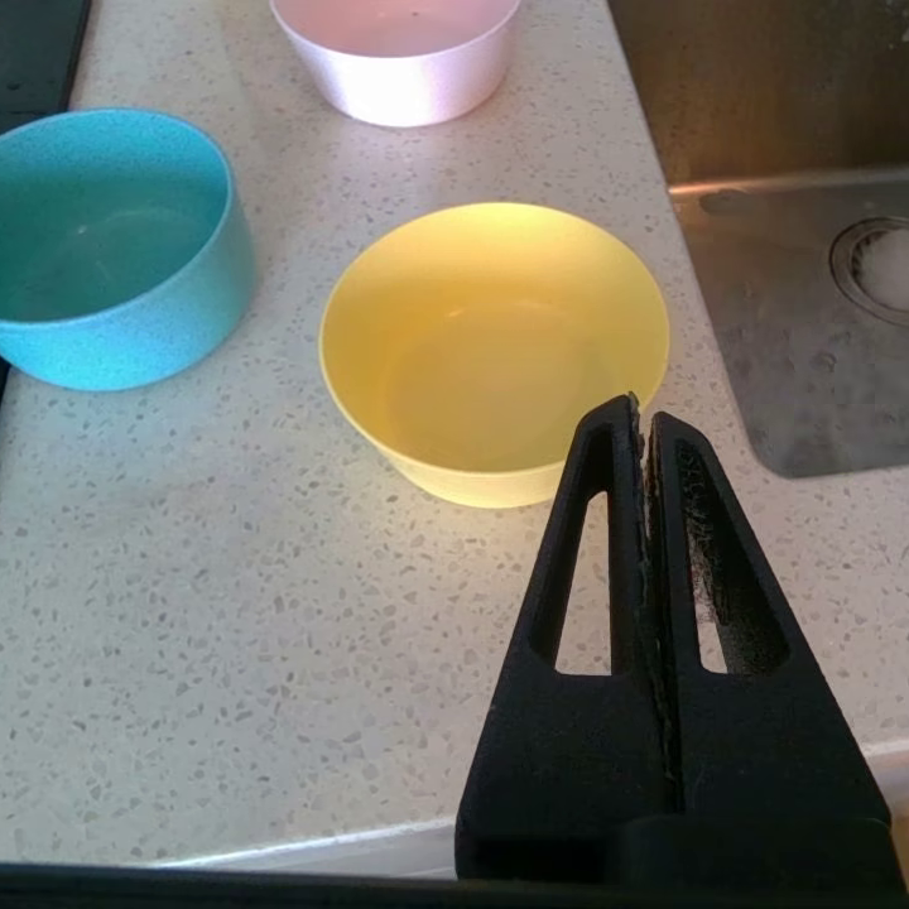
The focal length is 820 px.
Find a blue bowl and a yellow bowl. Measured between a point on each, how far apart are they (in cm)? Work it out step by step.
Blue bowl: at (83, 246), depth: about 35.7 cm
Yellow bowl: at (496, 346), depth: about 33.2 cm
Difference across the image: about 18.9 cm
Depth difference = 35.7 - 33.2 = 2.5 cm
Straight-line distance = sqrt(difference across the image^2 + depth difference^2) = sqrt(18.9^2 + 2.5^2) = 19.1 cm
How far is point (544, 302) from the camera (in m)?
0.337
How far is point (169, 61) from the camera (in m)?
0.425
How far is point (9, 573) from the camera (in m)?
0.286
